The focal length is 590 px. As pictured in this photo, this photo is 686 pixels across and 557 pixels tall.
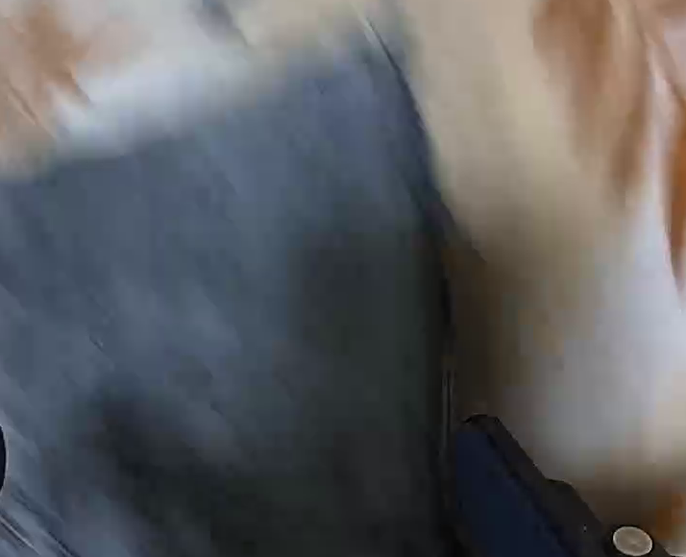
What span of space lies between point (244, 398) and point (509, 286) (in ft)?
0.295

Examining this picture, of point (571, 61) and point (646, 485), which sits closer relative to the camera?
point (646, 485)

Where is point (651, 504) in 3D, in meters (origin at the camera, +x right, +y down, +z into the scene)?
(0.086, 0.060, 0.136)

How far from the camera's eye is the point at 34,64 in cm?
34.4

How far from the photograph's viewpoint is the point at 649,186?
0.151m

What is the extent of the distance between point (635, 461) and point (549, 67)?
12.0 cm

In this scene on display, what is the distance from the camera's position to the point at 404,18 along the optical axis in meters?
0.210

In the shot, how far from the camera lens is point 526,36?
0.593ft

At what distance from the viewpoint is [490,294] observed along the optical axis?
17.2cm

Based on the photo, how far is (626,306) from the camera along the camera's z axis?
0.152 m

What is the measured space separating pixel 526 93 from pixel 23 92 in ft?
1.059

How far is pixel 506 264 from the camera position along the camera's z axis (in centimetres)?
17.1

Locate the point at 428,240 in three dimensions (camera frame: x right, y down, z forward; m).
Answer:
(0.027, -0.011, 0.183)

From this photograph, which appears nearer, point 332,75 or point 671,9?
point 671,9

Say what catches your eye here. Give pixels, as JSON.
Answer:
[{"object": "pants", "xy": [192, 293]}]

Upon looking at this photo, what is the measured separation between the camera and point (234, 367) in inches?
7.55

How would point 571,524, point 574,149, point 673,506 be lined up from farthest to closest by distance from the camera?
point 574,149
point 673,506
point 571,524

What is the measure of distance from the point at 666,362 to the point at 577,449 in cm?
3.4
